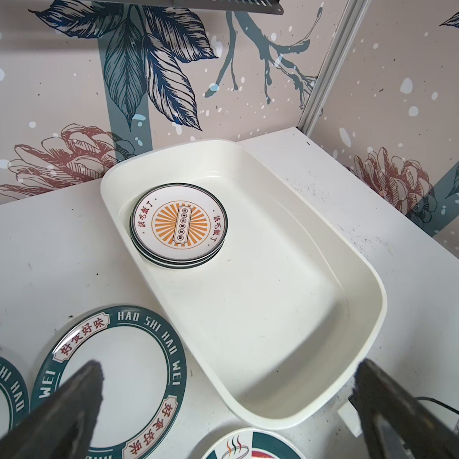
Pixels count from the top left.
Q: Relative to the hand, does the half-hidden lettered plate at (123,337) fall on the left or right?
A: Left
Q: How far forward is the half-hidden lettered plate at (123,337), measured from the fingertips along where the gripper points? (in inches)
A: 8.1 in
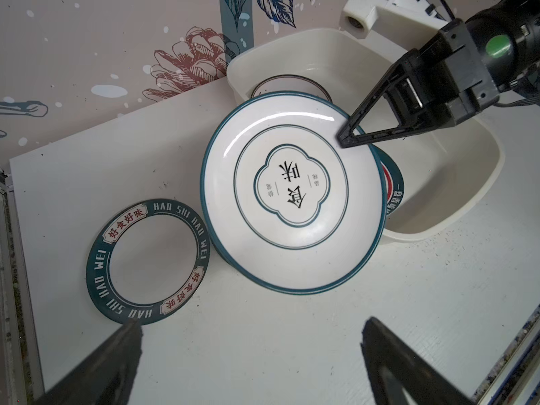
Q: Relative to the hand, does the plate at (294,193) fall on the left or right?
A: Right
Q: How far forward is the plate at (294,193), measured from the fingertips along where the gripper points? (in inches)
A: 5.4 in
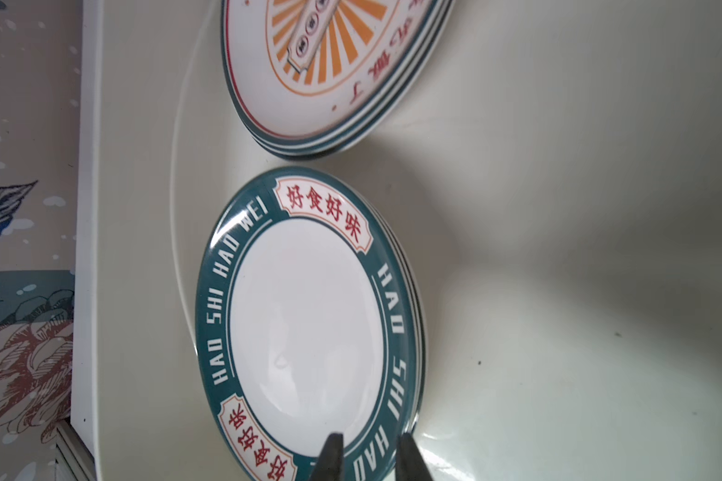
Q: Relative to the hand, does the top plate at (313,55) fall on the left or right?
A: Left
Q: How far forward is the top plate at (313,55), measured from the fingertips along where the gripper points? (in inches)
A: 6.4 in
